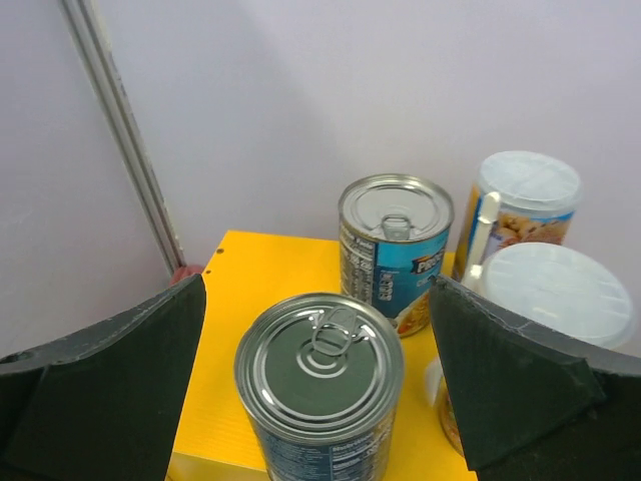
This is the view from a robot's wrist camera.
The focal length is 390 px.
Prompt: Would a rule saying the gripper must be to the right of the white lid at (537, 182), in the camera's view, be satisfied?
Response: no

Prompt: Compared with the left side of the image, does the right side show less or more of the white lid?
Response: more

